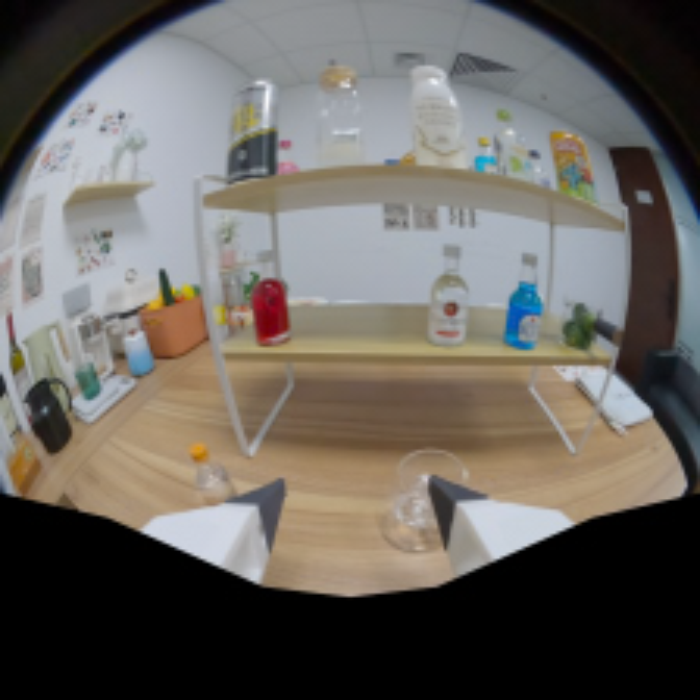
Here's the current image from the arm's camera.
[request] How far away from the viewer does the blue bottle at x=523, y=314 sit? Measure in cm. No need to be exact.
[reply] 23 centimetres
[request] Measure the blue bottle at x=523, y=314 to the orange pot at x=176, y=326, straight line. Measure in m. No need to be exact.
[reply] 0.76 metres
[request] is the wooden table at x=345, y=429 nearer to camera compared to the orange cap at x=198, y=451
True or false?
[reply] false
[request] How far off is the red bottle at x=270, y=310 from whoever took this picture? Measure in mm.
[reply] 268 millimetres
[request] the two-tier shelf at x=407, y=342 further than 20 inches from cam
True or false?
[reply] false
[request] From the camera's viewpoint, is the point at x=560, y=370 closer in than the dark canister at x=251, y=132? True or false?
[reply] false
